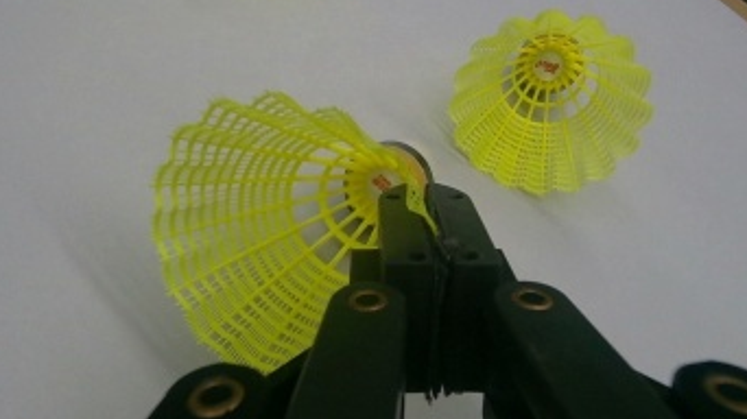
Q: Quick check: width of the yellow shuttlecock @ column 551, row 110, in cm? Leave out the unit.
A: 6.2
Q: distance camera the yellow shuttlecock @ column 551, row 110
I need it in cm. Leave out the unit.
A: 19.9
